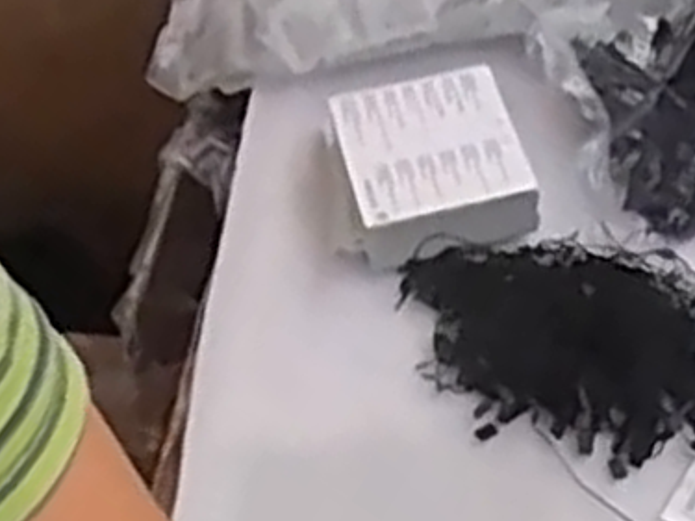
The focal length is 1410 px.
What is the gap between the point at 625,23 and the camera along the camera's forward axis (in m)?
0.788

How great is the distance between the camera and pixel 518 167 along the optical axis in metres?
0.726

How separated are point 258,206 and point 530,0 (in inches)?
7.67

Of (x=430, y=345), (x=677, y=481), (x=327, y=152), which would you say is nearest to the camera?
(x=677, y=481)

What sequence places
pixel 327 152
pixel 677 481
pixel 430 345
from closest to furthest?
pixel 677 481, pixel 430 345, pixel 327 152

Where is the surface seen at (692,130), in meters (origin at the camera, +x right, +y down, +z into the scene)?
(0.180, -0.068, 0.732)

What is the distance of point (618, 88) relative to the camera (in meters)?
0.762

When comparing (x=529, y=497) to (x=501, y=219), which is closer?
(x=529, y=497)

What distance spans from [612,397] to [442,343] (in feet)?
0.302

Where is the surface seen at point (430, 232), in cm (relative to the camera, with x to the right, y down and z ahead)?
(4.3, -1.4, 73.3)

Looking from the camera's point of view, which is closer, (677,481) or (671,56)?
(677,481)

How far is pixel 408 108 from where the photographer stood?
77.4cm

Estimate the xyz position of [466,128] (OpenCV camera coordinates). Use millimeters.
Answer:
(64, -71, 759)

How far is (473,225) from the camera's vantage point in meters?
0.725

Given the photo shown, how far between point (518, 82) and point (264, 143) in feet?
0.490

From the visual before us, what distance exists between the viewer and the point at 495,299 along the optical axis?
70.3 centimetres

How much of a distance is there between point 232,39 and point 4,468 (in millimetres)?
595

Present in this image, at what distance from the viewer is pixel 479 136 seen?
752mm

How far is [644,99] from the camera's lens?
0.753m

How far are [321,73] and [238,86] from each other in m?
0.060

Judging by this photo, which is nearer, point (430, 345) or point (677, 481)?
point (677, 481)

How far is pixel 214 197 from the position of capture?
1047mm

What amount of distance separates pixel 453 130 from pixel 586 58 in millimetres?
87
